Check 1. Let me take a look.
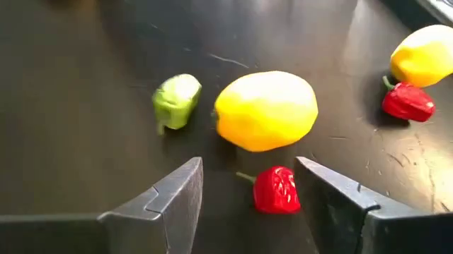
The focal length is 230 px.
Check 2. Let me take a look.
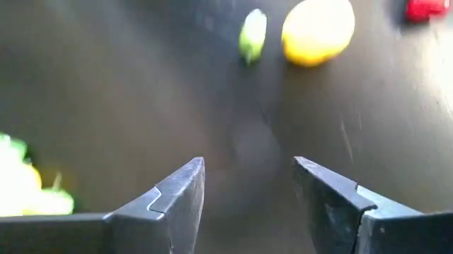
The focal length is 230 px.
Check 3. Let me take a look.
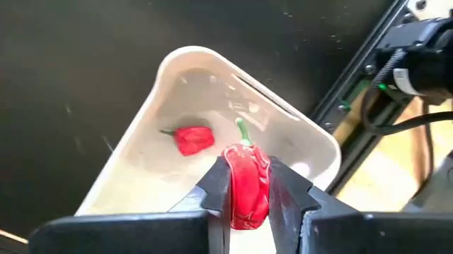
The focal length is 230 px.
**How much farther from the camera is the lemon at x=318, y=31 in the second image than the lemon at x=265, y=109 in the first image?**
67mm

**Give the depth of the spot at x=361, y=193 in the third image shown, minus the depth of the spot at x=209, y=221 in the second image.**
76mm

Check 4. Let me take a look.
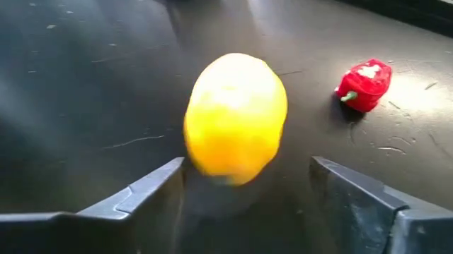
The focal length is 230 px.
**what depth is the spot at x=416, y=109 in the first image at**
approx. 186mm

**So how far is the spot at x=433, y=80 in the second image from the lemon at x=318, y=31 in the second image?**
approx. 146mm

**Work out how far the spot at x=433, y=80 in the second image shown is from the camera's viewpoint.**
approx. 235mm

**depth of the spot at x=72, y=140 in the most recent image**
approx. 140mm

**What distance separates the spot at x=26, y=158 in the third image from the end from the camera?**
approx. 204mm

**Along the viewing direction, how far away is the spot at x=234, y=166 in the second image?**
approx. 207mm

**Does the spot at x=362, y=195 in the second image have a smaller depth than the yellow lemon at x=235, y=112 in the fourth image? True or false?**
true

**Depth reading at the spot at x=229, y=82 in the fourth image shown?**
approx. 99mm

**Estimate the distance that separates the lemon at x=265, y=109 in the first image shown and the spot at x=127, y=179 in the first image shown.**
approx. 94mm

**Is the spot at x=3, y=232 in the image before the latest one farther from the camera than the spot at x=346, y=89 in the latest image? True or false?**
true

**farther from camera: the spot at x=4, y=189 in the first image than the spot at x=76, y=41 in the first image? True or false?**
false

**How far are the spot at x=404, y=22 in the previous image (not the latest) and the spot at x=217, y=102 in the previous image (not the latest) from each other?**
approx. 181mm

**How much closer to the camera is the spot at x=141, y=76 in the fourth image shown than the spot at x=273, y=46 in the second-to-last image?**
42mm

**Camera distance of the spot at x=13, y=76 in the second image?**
approx. 224mm

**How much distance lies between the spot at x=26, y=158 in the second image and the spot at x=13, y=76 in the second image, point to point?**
approx. 85mm

